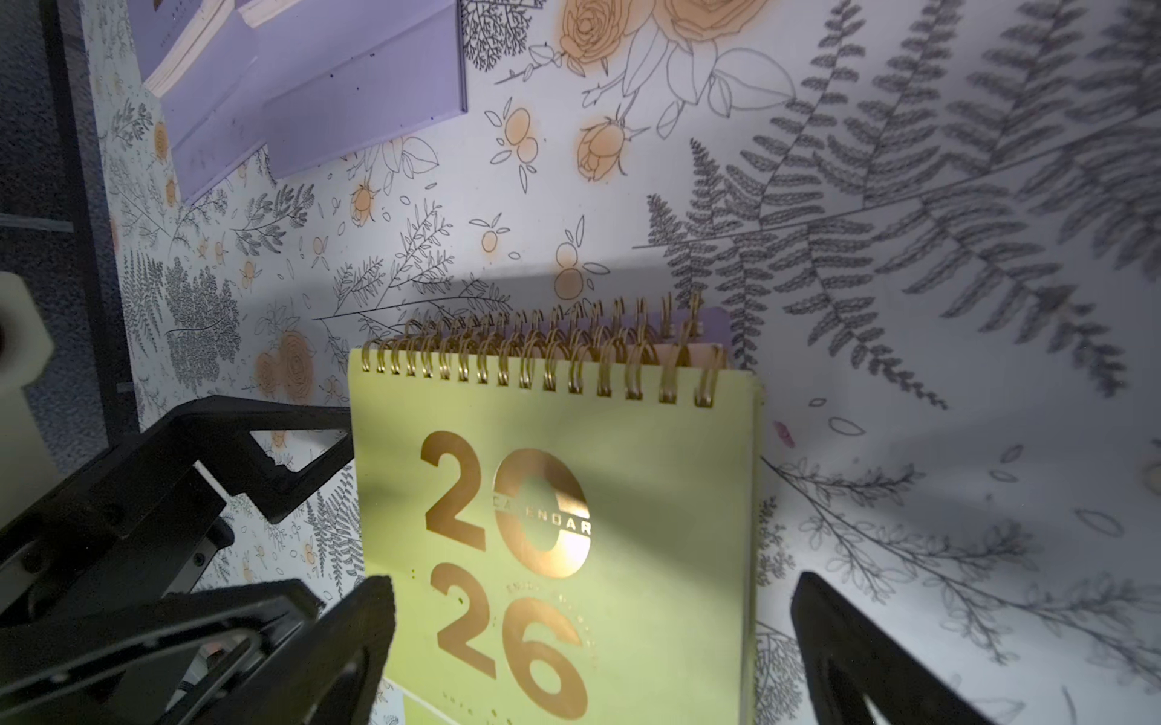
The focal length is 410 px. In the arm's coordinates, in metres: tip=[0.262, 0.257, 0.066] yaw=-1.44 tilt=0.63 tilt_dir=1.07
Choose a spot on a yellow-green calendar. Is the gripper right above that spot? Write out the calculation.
Yellow-green calendar: at (558, 479)
Where the gripper would land: (623, 558)
Error right in the image ≈ -0.021 m
Error up in the image ≈ 0.017 m
Image right, in the arm's axes = (cos(yaw), sin(yaw)) = (cos(-1.44), sin(-1.44)) = (0.130, -0.991)
Image up, in the arm's axes = (-sin(yaw), cos(yaw)) = (0.991, 0.130)
Move = error right * image right + error up * image up = -0.021 * (0.130, -0.991) + 0.017 * (0.991, 0.130) = (0.014, 0.023) m
Target = tip + move = (0.262, 0.257) + (0.014, 0.023) = (0.276, 0.280) m
Distance to move = sqrt(0.014^2 + 0.023^2) = 0.027 m
Lined up (within 0.02 m)? 0.027 >= 0.02, so no
